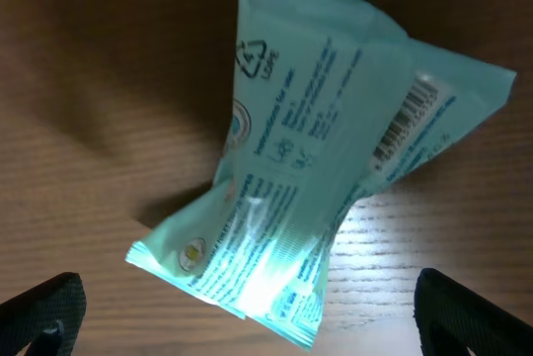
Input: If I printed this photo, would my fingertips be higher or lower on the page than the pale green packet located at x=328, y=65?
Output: lower
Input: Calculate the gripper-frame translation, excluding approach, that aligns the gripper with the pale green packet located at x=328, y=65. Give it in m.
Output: right by 0.024 meters, then up by 0.062 meters
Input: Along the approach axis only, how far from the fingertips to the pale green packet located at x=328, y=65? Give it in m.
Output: 0.015 meters
